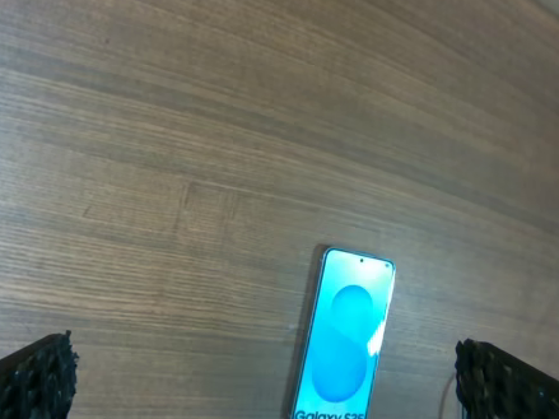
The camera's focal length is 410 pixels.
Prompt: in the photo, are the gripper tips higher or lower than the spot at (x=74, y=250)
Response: Lower.

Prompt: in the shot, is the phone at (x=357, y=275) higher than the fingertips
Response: Yes.

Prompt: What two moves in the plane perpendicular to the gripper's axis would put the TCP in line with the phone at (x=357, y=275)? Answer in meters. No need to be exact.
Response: 0.07 metres to the right, 0.12 metres down.

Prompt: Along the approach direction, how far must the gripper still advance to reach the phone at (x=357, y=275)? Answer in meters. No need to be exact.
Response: 0.21 metres.

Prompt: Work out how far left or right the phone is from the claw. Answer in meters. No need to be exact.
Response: 0.07 metres to the right.

